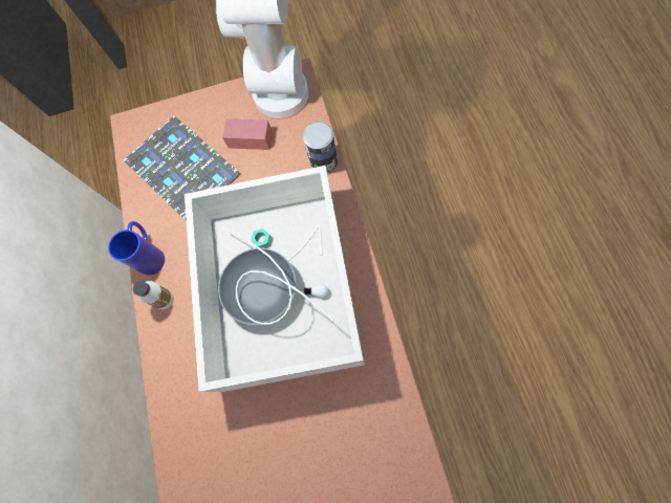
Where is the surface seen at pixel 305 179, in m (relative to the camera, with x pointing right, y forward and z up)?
(-0.063, 0.932, 0.151)

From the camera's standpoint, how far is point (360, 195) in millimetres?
2037

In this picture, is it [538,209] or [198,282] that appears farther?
[538,209]

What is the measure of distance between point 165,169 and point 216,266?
0.288 metres

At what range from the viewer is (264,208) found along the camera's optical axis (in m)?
1.023

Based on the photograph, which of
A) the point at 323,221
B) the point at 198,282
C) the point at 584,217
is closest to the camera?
the point at 198,282

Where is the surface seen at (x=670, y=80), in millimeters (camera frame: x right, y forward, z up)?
(1580, 2084, 808)

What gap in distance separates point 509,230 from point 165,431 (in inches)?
61.95

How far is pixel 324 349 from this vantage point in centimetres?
91.5

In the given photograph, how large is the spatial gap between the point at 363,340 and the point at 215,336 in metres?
0.303

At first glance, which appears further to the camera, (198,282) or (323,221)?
(323,221)

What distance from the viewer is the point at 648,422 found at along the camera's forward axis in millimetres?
1642

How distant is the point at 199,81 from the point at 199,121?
4.517 ft

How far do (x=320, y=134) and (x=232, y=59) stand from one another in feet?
5.558

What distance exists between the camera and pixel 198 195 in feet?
3.024

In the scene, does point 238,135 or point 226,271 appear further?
point 238,135

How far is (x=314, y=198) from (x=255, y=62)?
1.075 feet

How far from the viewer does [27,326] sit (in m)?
0.981

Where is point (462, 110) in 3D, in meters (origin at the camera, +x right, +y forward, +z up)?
(0.614, 2.131, 0.680)

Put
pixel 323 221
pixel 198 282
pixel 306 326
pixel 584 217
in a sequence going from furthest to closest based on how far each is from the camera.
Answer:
1. pixel 584 217
2. pixel 323 221
3. pixel 306 326
4. pixel 198 282

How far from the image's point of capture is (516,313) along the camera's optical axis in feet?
5.931

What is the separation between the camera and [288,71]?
38.87 inches

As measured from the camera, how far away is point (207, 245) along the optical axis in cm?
96.5
